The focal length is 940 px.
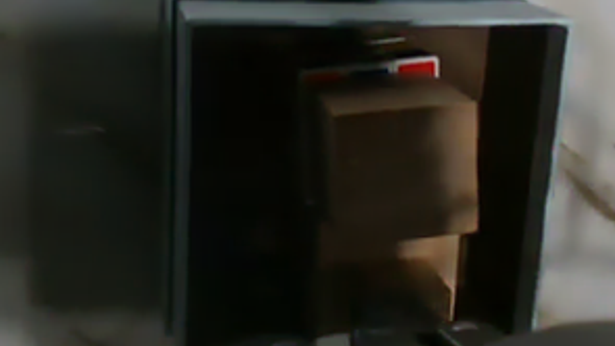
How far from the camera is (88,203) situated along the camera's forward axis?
1.370 ft

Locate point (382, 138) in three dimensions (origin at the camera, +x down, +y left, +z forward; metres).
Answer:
(-0.012, -0.026, 0.329)

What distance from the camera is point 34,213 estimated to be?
0.414 m

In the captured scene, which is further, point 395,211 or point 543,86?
point 543,86

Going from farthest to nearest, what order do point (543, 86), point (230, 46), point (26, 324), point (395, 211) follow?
point (26, 324)
point (230, 46)
point (543, 86)
point (395, 211)

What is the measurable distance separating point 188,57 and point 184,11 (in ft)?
0.066

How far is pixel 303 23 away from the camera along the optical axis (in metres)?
0.354

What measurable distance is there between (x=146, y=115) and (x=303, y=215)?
83 millimetres

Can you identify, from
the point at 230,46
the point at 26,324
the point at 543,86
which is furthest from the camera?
the point at 26,324

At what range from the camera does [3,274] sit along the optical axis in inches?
16.55

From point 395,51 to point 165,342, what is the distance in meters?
0.180

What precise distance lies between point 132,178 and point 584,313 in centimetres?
24.2

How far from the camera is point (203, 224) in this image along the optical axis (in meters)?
0.431

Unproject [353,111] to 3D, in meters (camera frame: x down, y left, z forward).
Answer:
(-0.021, -0.016, 0.325)

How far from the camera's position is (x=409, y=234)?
0.344 meters

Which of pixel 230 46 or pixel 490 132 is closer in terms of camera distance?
pixel 230 46

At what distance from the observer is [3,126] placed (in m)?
0.397

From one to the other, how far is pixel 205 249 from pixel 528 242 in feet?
0.467

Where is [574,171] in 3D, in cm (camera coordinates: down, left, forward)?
(-0.1, -12.8, 46.6)

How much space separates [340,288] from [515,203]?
8.9 centimetres

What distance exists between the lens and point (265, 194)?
0.432m

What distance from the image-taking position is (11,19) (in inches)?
15.07

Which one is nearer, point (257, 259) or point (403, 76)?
point (403, 76)
